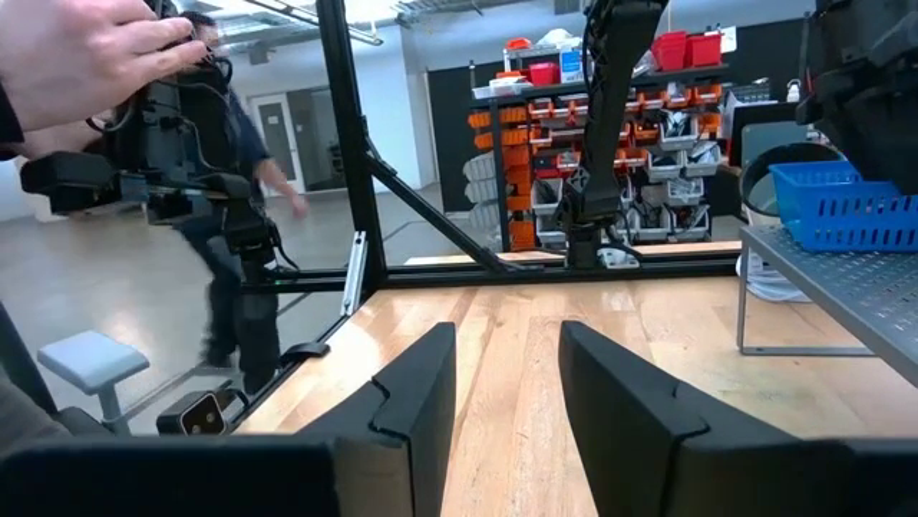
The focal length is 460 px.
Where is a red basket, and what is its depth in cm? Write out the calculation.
Position in the image: (670, 45)
Edge pixels: (669, 33), (669, 71)
Apparent size = 71 - 33 = 38 px
True size ~ 15.8 cm
Depth = focal length * true size / apparent size = 460 * 15.8 / 38 = 191.3 cm
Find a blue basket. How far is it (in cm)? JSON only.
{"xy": [846, 214], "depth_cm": 35.4}
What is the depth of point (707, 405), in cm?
6.6
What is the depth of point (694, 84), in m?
2.082
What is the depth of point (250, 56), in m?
4.531
